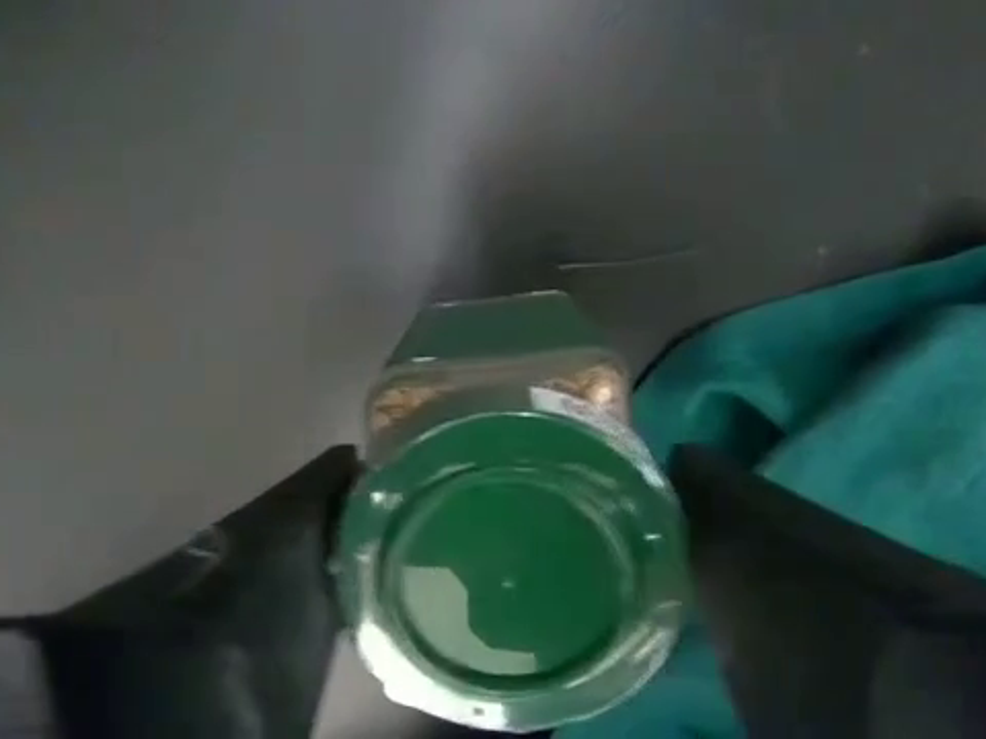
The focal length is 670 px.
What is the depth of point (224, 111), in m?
0.177
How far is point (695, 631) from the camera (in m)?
0.176
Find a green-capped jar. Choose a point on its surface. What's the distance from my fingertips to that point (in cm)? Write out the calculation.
Where the fingertips would meet: at (530, 479), depth: about 10.9 cm
Green-capped jar: at (512, 551), depth: about 8.1 cm
Ahead = object depth - fingertip depth = 8.1 - 10.9 = -2.8 cm
Right of the fingertips: about -0.5 cm
Down from the fingertips: about 0.4 cm
Distance = sqrt(ahead^2 + right^2 + down^2) = sqrt((-2.8)^2 + (-0.5)^2 + 0.4^2) = 2.9 cm
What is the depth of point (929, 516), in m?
0.159
